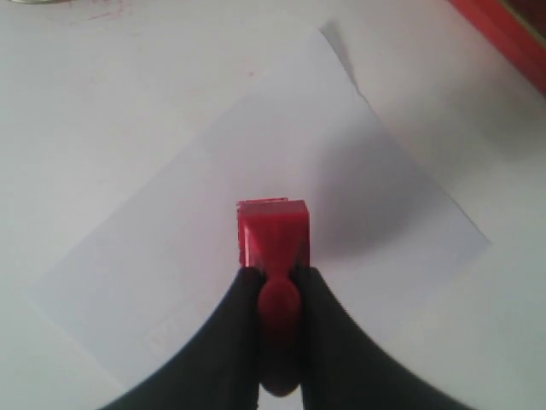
<question>Where along the depth axis is the surface at (70,126), counting from the camera?
[a] 0.105 metres
[b] 0.148 metres</question>
<answer>[b] 0.148 metres</answer>
<question>Quick one: depth of the surface at (102,293)?
[a] 0.156 metres
[b] 0.290 metres</question>
<answer>[a] 0.156 metres</answer>
<question>How far away does the surface at (207,310) sit from the point where this was shot?
[a] 0.159 metres
[b] 0.086 metres</question>
<answer>[a] 0.159 metres</answer>
<question>What's the z-distance of the surface at (39,40) from the camera?
[a] 0.145 metres
[b] 0.085 metres</question>
<answer>[a] 0.145 metres</answer>
<question>How far back from the lens is the surface at (507,385)?
[a] 0.084 metres
[b] 0.168 metres</question>
<answer>[b] 0.168 metres</answer>
<question>Is the gap between the camera and the surface at (217,85) smaller than 0.064 metres?
[a] No
[b] Yes</question>
<answer>[a] No</answer>
